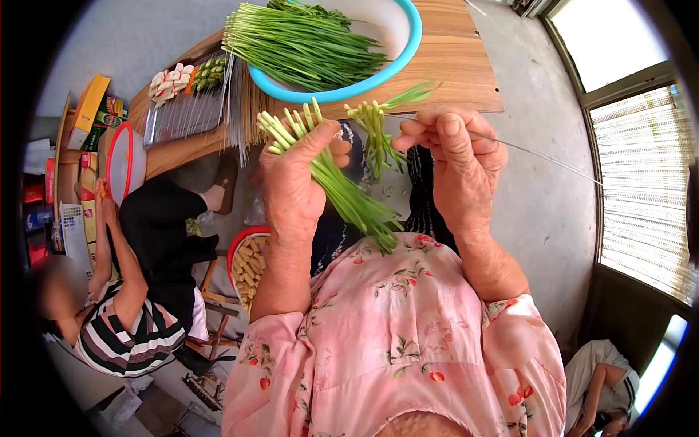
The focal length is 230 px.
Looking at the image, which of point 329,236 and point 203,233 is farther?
point 203,233

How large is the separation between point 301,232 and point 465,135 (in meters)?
0.176

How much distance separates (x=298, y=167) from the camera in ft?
0.639

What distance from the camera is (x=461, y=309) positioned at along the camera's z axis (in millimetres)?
224

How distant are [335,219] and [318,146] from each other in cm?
18.0

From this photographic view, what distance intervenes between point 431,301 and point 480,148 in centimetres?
17.8

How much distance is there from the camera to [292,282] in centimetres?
24.4

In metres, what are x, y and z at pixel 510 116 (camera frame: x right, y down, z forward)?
(0.582, -0.385, 0.681)

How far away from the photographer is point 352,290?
28.0 cm

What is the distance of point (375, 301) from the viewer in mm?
259

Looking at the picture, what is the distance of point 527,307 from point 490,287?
2.44 inches

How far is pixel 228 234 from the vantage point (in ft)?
2.839

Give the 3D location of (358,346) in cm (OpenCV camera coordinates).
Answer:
(-0.5, 13.4, 19.9)

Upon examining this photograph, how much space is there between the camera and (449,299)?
236 mm

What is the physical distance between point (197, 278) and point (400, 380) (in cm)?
112.1

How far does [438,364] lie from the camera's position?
18.0 cm

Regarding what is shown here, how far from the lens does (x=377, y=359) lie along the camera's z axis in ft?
0.635

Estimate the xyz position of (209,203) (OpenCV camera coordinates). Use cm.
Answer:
(-59.1, -4.3, 71.8)

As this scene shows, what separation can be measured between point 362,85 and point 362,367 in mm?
396
